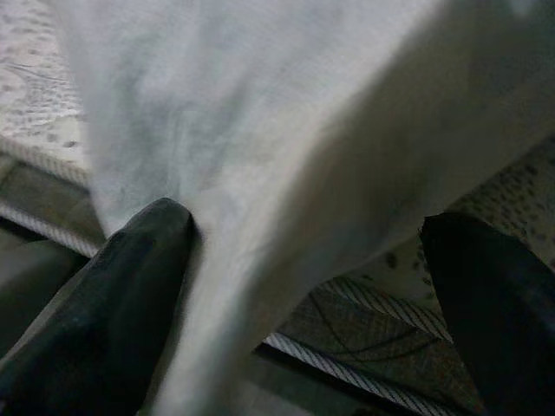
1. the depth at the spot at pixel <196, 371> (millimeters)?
That's 68 millimeters.
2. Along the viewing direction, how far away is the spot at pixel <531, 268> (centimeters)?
Roughly 6.8 centimeters.
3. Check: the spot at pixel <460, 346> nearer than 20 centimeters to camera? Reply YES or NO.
YES
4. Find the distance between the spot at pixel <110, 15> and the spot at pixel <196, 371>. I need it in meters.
Estimated: 0.100 meters.
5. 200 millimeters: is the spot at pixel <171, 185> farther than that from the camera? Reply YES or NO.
NO
